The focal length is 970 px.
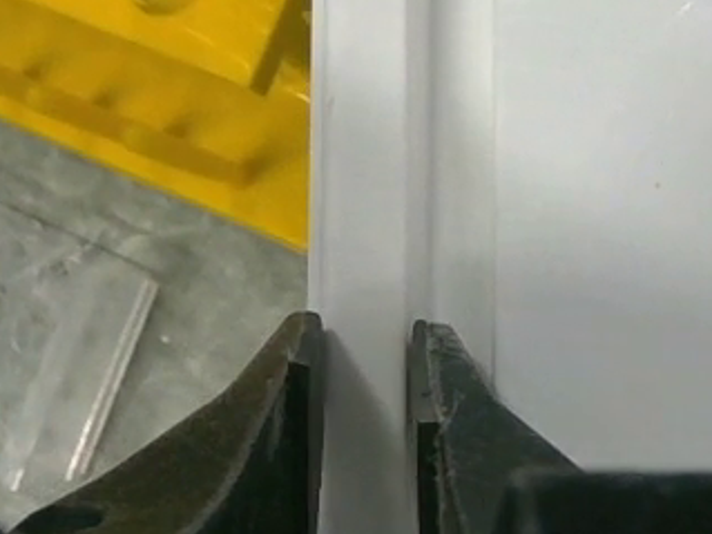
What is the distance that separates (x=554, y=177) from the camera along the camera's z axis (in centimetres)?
15.0

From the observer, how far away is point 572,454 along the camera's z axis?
0.495ft

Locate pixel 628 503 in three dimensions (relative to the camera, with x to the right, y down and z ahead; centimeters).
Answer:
(0.9, 0.8, 3.3)

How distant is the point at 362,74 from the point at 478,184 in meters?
0.025

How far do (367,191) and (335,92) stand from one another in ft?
0.053

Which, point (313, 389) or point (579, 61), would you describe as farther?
point (579, 61)

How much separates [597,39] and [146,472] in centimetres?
9.8

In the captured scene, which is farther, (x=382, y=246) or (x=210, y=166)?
(x=210, y=166)

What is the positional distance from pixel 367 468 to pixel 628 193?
0.058m

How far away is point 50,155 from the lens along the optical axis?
364 millimetres

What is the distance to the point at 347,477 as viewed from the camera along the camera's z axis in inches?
5.71

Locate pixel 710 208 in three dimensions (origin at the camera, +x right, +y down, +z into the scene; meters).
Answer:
(0.054, -0.009, 0.145)

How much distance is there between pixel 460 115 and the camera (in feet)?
0.498

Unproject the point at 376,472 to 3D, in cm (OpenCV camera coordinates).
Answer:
(0.3, 3.0, 14.5)

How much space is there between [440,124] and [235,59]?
0.326ft

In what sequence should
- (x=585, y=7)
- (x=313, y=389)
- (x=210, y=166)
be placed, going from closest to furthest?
(x=313, y=389) < (x=585, y=7) < (x=210, y=166)

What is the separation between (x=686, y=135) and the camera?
14.5cm

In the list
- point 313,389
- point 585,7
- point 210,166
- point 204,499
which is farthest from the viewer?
point 210,166

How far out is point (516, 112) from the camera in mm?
150

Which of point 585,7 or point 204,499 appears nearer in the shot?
point 204,499

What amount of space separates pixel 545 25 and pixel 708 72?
2.6 cm

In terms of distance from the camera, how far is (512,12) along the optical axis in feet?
0.493

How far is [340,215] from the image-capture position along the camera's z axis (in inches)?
5.91
